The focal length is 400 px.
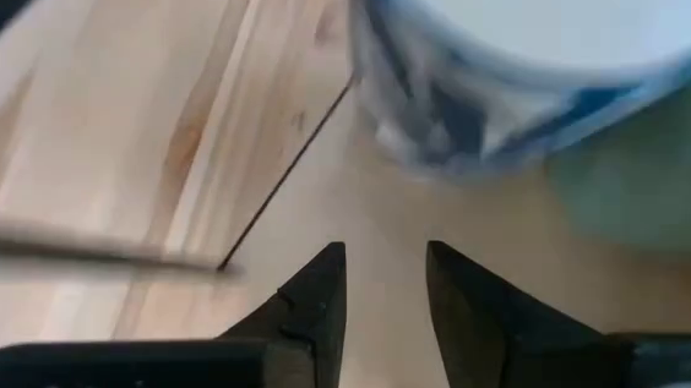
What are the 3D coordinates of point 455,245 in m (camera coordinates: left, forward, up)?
(-0.047, 0.170, -0.022)

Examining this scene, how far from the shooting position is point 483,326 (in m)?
0.07

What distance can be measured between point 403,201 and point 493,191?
0.04 meters

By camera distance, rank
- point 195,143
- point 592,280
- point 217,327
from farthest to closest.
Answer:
point 195,143, point 217,327, point 592,280

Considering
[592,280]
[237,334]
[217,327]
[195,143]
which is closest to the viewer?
[237,334]

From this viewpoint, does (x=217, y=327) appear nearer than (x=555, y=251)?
No

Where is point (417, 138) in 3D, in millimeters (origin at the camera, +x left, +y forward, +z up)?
(-22, 119, 17)

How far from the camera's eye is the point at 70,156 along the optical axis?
0.716ft

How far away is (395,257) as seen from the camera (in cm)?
18.9

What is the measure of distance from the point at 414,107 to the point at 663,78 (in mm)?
50

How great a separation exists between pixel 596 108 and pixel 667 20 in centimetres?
1.9

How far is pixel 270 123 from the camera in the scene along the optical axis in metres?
0.23

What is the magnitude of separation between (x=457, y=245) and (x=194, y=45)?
18.7 cm

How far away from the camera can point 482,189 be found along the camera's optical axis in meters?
0.17

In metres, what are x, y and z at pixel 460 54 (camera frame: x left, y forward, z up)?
(-0.021, 0.070, 0.025)

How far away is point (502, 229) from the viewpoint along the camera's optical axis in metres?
0.17

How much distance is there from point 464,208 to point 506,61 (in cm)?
11.0

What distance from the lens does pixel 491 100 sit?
80 millimetres

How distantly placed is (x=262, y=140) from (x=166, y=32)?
9.0cm

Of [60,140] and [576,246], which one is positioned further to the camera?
[60,140]

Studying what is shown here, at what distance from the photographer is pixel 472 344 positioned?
74 mm

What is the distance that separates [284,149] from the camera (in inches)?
8.76
